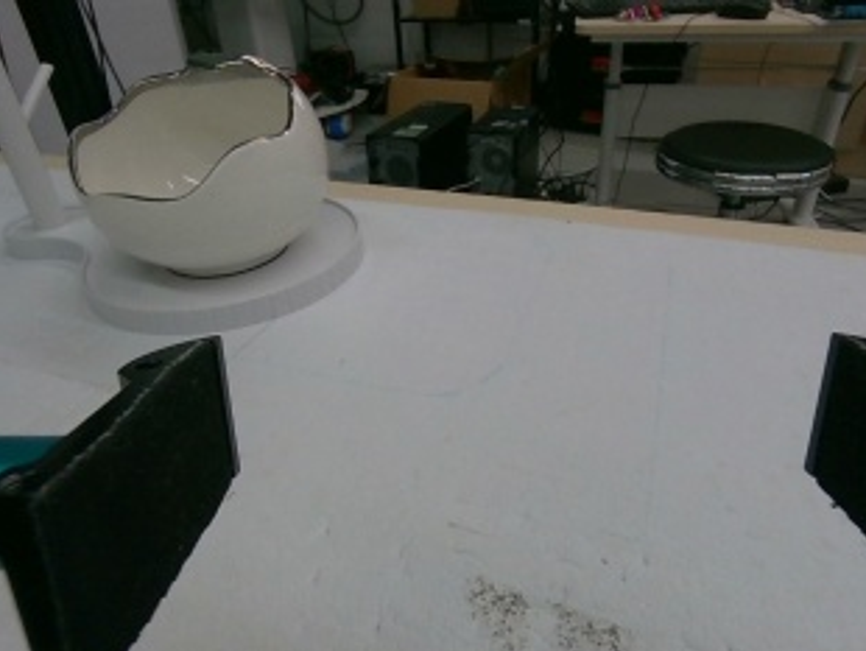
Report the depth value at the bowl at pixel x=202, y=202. Roughly 0.294 m.
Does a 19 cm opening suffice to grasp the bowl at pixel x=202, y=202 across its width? yes
